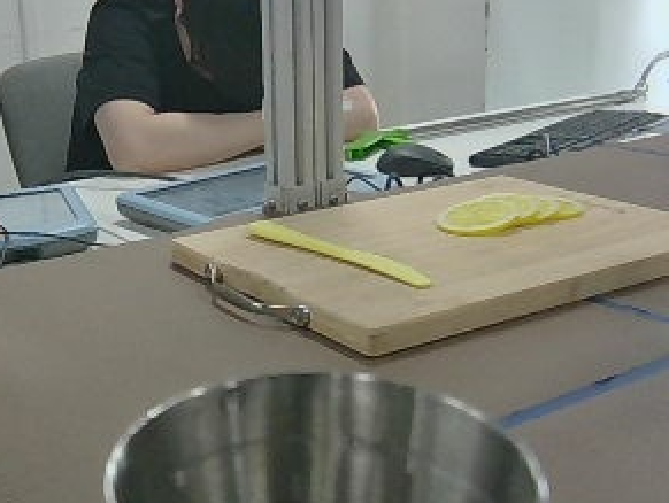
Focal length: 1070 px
### What depth does the camera see pixel x=265, y=396 at?
A) 16 inches
B) 9 inches
B

### What depth does the camera see pixel x=474, y=233 at?
A) 30 inches
B) 8 inches
C) 59 inches
D) 15 inches
A

### What depth does the camera see pixel x=534, y=290 at?
A) 3 inches
B) 12 inches
C) 26 inches
D) 6 inches
C

